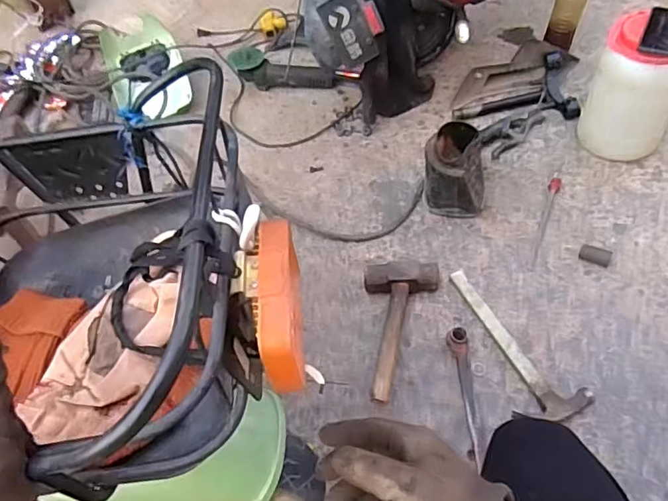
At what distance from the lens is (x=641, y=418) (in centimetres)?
83.5

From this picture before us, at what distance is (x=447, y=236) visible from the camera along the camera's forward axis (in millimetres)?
1118

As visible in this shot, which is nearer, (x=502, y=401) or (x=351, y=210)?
(x=502, y=401)

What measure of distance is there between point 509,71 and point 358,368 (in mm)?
872

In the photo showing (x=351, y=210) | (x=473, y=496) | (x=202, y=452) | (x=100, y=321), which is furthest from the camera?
(x=351, y=210)

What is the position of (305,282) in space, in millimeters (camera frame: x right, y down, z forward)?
(-57, 65, 1071)

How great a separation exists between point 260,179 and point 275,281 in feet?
3.310

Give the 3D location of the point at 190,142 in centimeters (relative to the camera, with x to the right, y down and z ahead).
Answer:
(-38.2, -28.7, 142.1)

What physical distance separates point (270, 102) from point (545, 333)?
968 millimetres

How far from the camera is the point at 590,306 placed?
3.194 feet

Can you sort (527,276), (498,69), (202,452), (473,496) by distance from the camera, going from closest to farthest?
(202,452)
(473,496)
(527,276)
(498,69)

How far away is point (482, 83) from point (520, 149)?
22.6 centimetres

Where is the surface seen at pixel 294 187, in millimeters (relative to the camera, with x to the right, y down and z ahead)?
(-94, -151, 1273)

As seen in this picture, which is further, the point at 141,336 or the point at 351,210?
the point at 351,210

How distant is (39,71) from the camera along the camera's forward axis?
1638 mm

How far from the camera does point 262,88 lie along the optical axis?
60.18 inches

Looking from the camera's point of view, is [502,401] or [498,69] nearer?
[502,401]

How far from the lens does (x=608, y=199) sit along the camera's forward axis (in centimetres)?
113.4

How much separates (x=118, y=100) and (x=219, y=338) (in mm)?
1465

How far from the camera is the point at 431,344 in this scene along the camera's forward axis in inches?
38.30

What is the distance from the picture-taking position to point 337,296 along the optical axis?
3.467 ft

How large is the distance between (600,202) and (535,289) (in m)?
0.281

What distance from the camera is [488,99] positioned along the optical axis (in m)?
1.372
